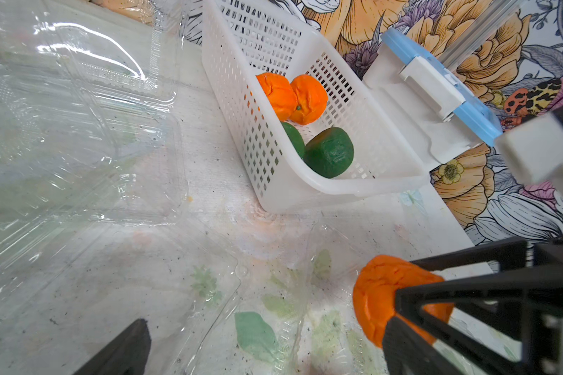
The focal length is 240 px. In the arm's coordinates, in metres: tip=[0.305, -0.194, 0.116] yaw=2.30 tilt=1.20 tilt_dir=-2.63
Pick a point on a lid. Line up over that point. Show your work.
Lid: at (451, 91)
Where the gripper would land: (197, 363)
Offset right in the picture ≈ 0.272 m
Offset up in the picture ≈ 0.312 m
Picture right, in the arm's axes = (cos(yaw), sin(yaw)) = (cos(2.30), sin(2.30)) = (-0.666, 0.746)
Picture up, in the arm's axes = (-sin(yaw), cos(yaw)) = (-0.746, -0.666)
Move = offset right * picture right + offset up * picture up = 0.272 * (-0.666, 0.746) + 0.312 * (-0.746, -0.666) = (-0.414, -0.005) m
Target = tip + move = (0.305, -0.194) + (-0.414, -0.005) = (-0.109, -0.199) m
Length of the move = sqrt((-0.414)^2 + (-0.005)^2) = 0.414 m
Lined up before the move (within 0.02 m)? 0.414 >= 0.02, so no
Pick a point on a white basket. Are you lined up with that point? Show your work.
White basket: at (257, 39)
Where the gripper would land: (197, 363)
Offset right in the picture ≈ 0.006 m
Offset up in the picture ≈ 0.415 m
Picture right, in the arm's axes = (cos(yaw), sin(yaw)) = (cos(2.30), sin(2.30)) = (-0.666, 0.746)
Picture up, in the arm's axes = (-sin(yaw), cos(yaw)) = (-0.746, -0.666)
Move = offset right * picture right + offset up * picture up = 0.006 * (-0.666, 0.746) + 0.415 * (-0.746, -0.666) = (-0.314, -0.272) m
Target = tip + move = (0.305, -0.194) + (-0.314, -0.272) = (-0.009, -0.466) m
Length of the move = sqrt((-0.314)^2 + (-0.272)^2) = 0.415 m
Lined up (within 0.02 m)? 0.415 >= 0.02, so no
